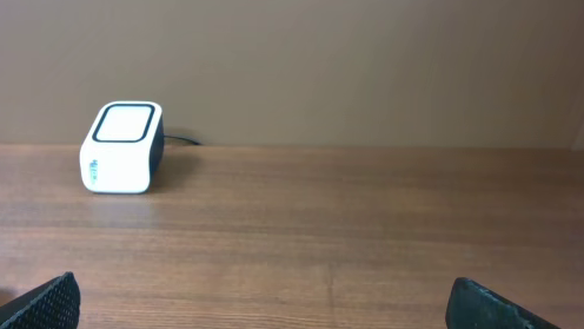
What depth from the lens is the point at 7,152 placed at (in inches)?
22.56

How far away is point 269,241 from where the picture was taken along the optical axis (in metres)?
0.41

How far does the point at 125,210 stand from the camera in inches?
17.67

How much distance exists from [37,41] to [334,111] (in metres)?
0.47

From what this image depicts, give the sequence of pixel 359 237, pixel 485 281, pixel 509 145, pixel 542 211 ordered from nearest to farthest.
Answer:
pixel 485 281
pixel 359 237
pixel 542 211
pixel 509 145

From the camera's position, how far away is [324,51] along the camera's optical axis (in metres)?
0.58

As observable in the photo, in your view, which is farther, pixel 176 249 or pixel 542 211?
pixel 542 211

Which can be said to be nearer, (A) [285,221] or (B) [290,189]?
(A) [285,221]

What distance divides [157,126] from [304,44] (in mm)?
249

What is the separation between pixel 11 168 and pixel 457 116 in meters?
0.70

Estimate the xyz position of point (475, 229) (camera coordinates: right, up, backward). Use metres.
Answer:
(0.209, -0.074, -0.454)

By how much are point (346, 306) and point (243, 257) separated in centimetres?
11.2

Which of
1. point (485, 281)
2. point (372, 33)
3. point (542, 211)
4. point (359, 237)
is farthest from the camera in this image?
point (372, 33)

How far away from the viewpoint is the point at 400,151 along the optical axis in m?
0.64

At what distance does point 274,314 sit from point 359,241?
0.454 ft

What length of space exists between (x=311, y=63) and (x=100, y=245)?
388 millimetres

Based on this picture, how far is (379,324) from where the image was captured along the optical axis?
1.055 ft

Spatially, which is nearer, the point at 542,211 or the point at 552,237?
the point at 552,237

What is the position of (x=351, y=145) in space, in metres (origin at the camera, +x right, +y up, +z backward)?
(0.099, 0.032, -0.654)

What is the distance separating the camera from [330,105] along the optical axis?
24.41 inches

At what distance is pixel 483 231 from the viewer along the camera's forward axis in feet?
1.48

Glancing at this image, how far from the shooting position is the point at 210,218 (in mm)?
443

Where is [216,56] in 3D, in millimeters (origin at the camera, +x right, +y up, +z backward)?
(-116, 165, -572)
